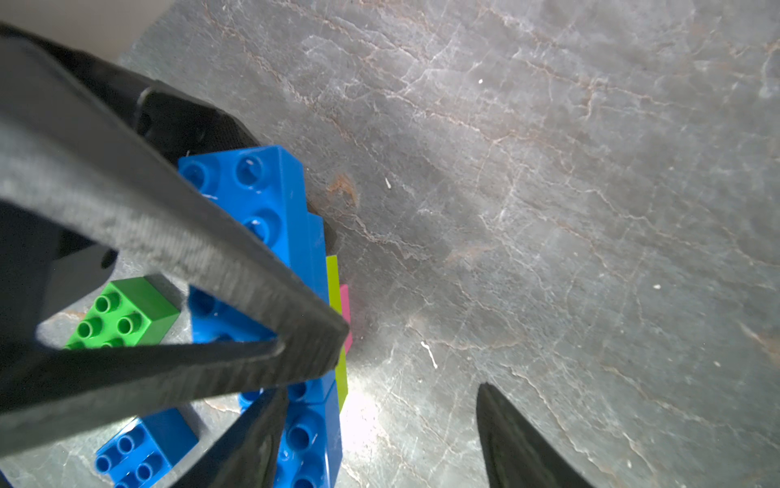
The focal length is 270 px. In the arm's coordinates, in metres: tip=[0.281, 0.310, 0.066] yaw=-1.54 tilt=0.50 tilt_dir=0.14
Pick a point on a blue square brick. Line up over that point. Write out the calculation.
Blue square brick: at (147, 448)
Spot straight below the gripper: (390, 344)
Error right in the image ≈ -0.128 m
Error up in the image ≈ -0.050 m
Image right, in the arm's axes = (cos(yaw), sin(yaw)) = (cos(-1.54), sin(-1.54)) = (0.031, -1.000)
Image up, in the arm's axes = (-sin(yaw), cos(yaw)) = (1.000, 0.031)
Move = error right × image right + error up × image up = -0.128 × (0.031, -1.000) + (-0.050) × (1.000, 0.031) = (-0.054, 0.126) m
Goal = tip + move = (0.281, 0.310) + (-0.054, 0.126) = (0.227, 0.436) m
Length of the move = √((-0.054)² + 0.126²) = 0.137 m
Already lined up (within 0.02 m)? 0.137 ≥ 0.02, so no
